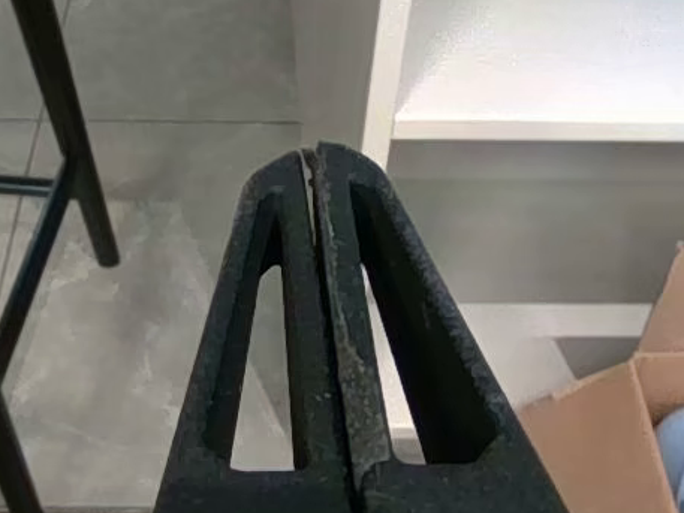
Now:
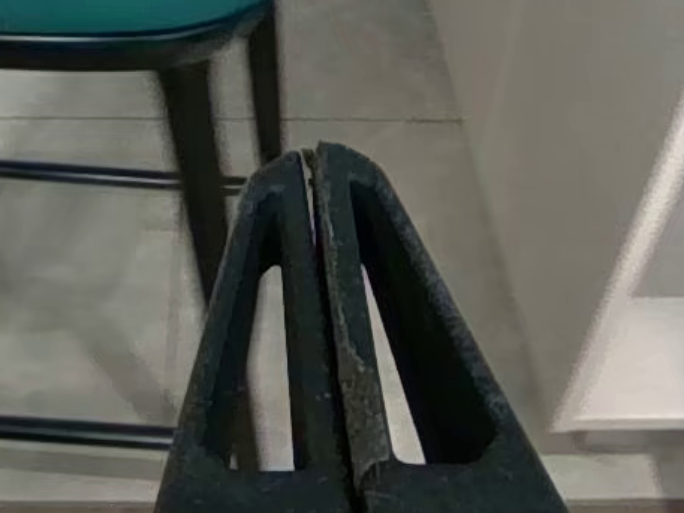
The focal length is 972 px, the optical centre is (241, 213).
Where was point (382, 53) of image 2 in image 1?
[251, 54]
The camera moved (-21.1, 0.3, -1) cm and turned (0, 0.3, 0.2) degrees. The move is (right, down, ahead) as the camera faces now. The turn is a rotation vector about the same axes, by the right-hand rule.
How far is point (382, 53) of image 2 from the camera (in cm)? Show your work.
Match in image 1: (251, 54)
Lens distortion: small
With the camera's turn undone = (251, 54) rotated by (0, -0.3, -0.2) degrees = (245, 54)
Shift in x = 245 - 382 = -137 px
Pixels from centre = 245 - 241 = 4 px
Depth = (focal length · move right - pixels from centre · move ahead) / shift = (972 · (-21.1) - 4 · (-1)) / (-137) = (-20509.2 - (-4)) / (-137) = -20505.2 / (-137) = 149.7 cm
